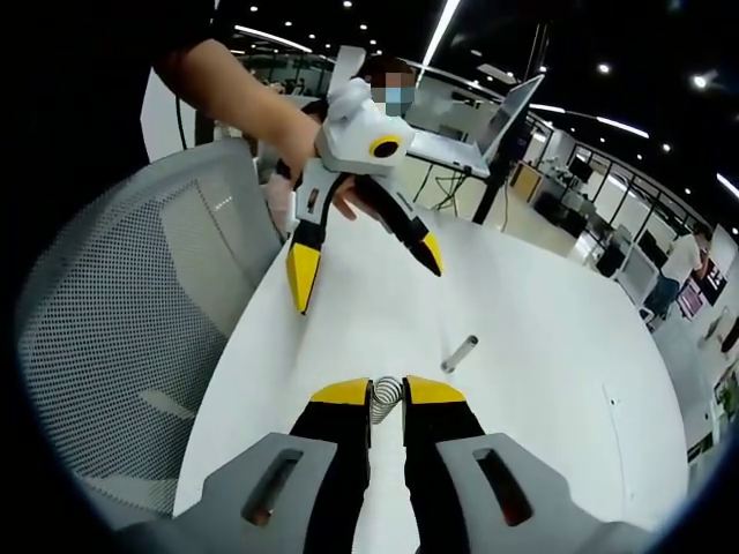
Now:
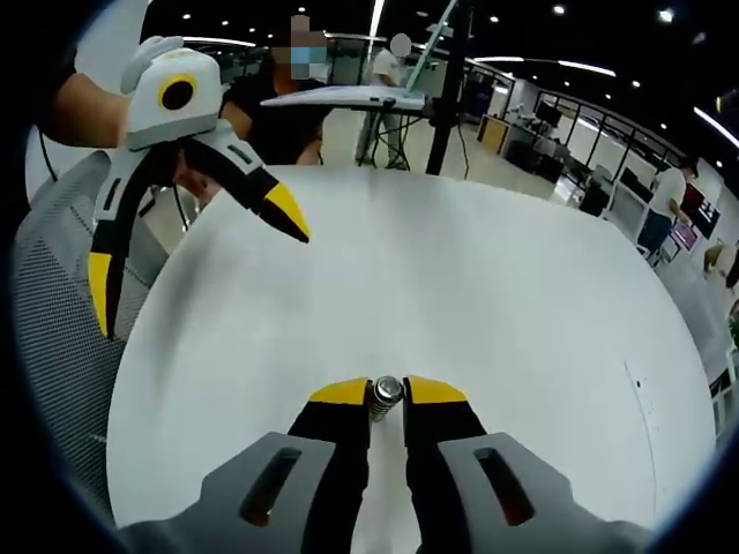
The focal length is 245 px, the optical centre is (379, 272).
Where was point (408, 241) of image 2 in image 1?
[467, 278]
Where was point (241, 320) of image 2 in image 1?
[365, 311]
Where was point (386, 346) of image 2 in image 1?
[458, 341]
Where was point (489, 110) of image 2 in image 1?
[524, 156]
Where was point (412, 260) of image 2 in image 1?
[471, 291]
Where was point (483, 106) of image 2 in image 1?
[519, 152]
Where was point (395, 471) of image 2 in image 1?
hidden
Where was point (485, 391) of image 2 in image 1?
[512, 377]
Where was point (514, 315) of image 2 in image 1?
[531, 338]
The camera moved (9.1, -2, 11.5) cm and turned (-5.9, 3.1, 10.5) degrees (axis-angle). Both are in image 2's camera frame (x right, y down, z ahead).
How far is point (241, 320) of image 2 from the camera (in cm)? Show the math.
In image 1: (365, 311)
Lens distortion: too large to triangulate
Estimated depth ≈ 18.2 cm
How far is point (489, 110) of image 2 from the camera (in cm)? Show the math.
In image 1: (524, 156)
Lens distortion: too large to triangulate
Estimated depth ≈ 425.3 cm
